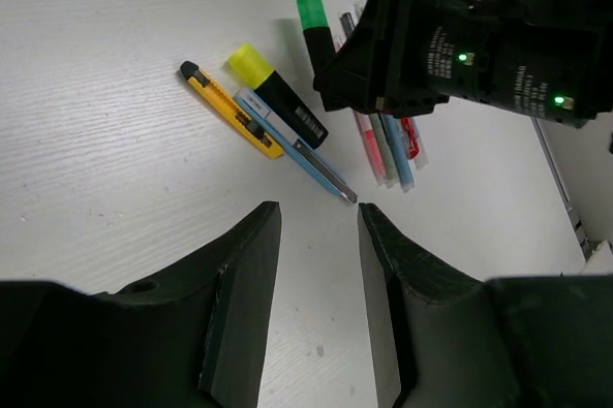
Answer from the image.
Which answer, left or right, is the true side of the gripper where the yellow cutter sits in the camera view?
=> left
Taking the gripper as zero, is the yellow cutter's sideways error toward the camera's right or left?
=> left
